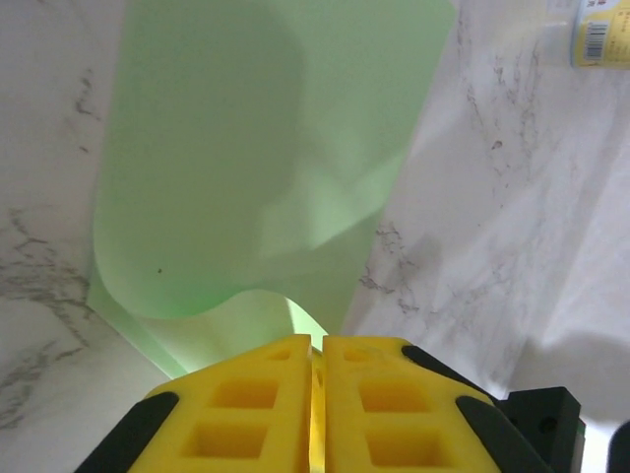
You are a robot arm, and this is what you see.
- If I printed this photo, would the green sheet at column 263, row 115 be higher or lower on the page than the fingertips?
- The green sheet at column 263, row 115 is higher in the photo.
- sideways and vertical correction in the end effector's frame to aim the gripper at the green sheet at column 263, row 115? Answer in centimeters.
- The gripper should go 1.4 cm left and 5.1 cm up.
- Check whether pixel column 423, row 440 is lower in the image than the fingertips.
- Yes.
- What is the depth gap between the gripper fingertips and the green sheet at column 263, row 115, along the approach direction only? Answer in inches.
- 1.2 in forward.
